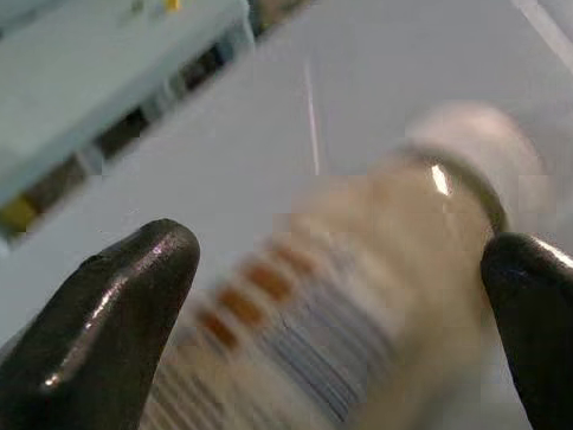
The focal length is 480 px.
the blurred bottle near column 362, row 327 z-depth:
0.088 m.
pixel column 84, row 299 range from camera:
0.068 m.
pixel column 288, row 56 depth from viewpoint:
0.257 m.
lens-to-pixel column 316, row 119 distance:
0.216 m.
